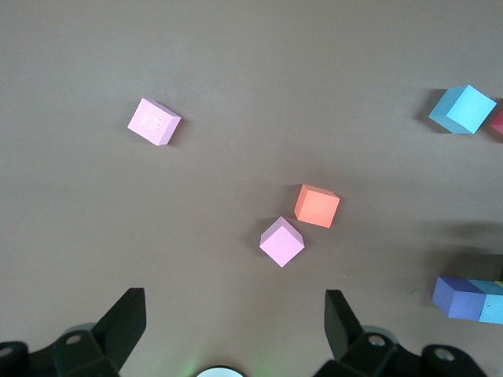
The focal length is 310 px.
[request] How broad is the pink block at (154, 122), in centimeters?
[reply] 7.2 cm
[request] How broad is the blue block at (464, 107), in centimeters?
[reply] 8.1 cm
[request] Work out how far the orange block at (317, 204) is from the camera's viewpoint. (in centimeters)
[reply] 55.6 cm
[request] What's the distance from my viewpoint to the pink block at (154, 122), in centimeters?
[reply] 53.5 cm
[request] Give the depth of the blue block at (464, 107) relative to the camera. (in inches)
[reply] 20.3 in
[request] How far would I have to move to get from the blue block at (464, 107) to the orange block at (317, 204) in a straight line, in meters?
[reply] 0.298 m
